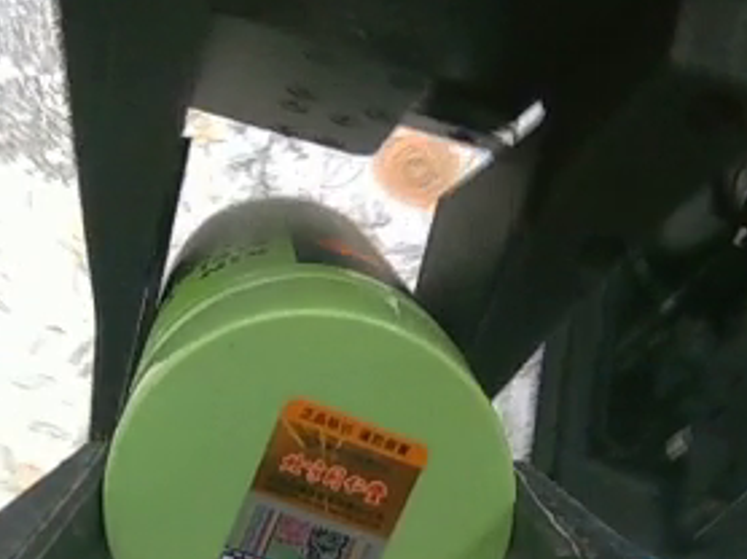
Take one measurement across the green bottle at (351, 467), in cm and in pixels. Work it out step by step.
Real size ≈ 4.8 cm
Edges: (132, 392), (510, 522)
Size in pixels = √((510 - 132)² + (522 - 392)²) = 400 px
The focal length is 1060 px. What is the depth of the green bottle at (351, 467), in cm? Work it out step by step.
Distance = focal length × real size / size in pixels = 1060 × 4.8 / 400 = 12.7 cm
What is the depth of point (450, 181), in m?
0.45
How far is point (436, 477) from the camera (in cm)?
12.4
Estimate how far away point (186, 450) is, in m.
0.12
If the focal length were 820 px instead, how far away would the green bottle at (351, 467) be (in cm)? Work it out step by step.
Distance = focal length × real size / size in pixels = 820 × 4.8 / 400 = 9.8 cm
